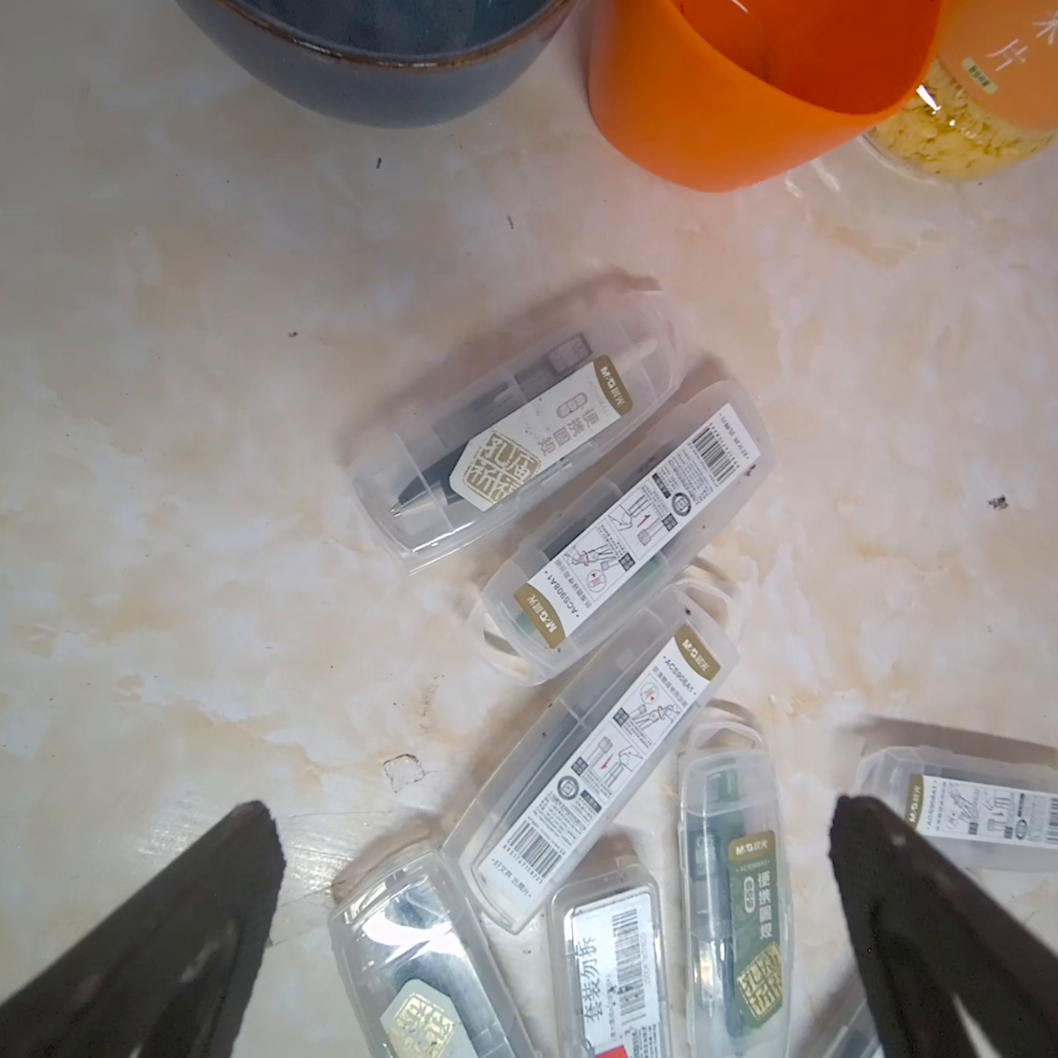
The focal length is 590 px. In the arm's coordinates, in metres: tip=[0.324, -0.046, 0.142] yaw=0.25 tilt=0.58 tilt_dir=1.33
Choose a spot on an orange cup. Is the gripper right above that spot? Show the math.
Orange cup: pixel (727, 85)
Where the gripper would land: (446, 669)
Offset right in the picture ≈ 0.070 m
Offset up in the picture ≈ 0.166 m
Picture right, in the arm's axes = (cos(yaw), sin(yaw)) = (cos(0.25), sin(0.25)) = (0.969, 0.247)
Picture up, in the arm's axes = (-sin(yaw), cos(yaw)) = (-0.247, 0.969)
Move = offset right × picture right + offset up × picture up = 0.070 × (0.969, 0.247) + 0.166 × (-0.247, 0.969) = (0.027, 0.178) m
Target = tip + move = (0.324, -0.046) + (0.027, 0.178) = (0.351, 0.132) m
Distance to move = √(0.027² + 0.178²) = 0.180 m
Lined up (within 0.02 m)? 0.180 ≥ 0.02, so no
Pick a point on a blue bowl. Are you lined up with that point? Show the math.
Blue bowl: pixel (398, 63)
Where the gripper would land: (446, 669)
Offset right in the picture ≈ -0.022 m
Offset up in the picture ≈ 0.157 m
Picture right, in the arm's axes = (cos(yaw), sin(yaw)) = (cos(0.25), sin(0.25)) = (0.969, 0.247)
Picture up, in the arm's axes = (-sin(yaw), cos(yaw)) = (-0.247, 0.969)
Move = offset right × picture right + offset up × picture up = -0.022 × (0.969, 0.247) + 0.157 × (-0.247, 0.969) = (-0.060, 0.147) m
Target = tip + move = (0.324, -0.046) + (-0.060, 0.147) = (0.264, 0.101) m
Distance to move = √((-0.060)² + 0.147²) = 0.159 m
Lined up (within 0.02 m)? 0.159 ≥ 0.02, so no
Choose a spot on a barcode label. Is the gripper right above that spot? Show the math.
Barcode label: pixel (710, 446)
Where the gripper would land: (446, 669)
Offset right in the picture ≈ 0.098 m
Offset up in the picture ≈ 0.077 m
Picture right, in the arm's axes = (cos(yaw), sin(yaw)) = (cos(0.25), sin(0.25)) = (0.969, 0.247)
Picture up, in the arm's axes = (-sin(yaw), cos(yaw)) = (-0.247, 0.969)
Move = offset right × picture right + offset up × picture up = 0.098 × (0.969, 0.247) + 0.077 × (-0.247, 0.969) = (0.076, 0.099) m
Target = tip + move = (0.324, -0.046) + (0.076, 0.099) = (0.400, 0.053) m
Distance to move = √(0.076² + 0.099²) = 0.125 m
Lined up (within 0.02 m)? 0.125 ≥ 0.02, so no
